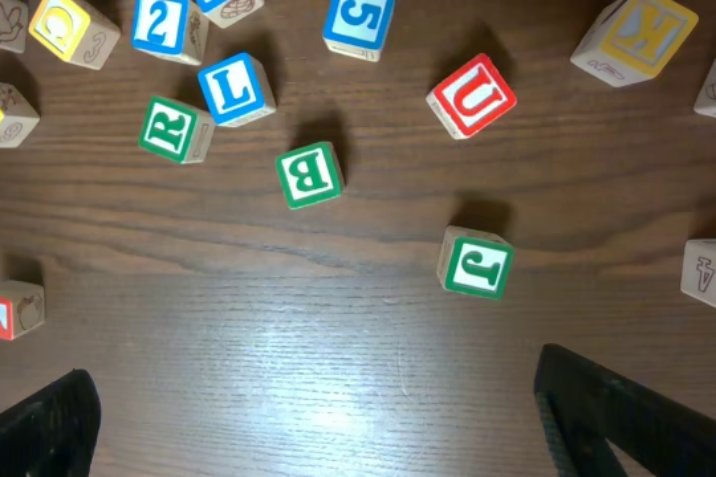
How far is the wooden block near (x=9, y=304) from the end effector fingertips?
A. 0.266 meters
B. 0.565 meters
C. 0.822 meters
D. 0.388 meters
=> A
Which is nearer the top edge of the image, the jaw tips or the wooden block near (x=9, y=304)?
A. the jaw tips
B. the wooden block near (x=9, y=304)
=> B
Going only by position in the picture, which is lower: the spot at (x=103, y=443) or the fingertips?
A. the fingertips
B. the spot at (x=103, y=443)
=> B
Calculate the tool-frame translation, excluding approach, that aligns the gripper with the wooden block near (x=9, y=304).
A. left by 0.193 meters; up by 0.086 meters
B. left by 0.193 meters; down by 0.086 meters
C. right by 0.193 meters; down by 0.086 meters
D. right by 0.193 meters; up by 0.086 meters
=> B
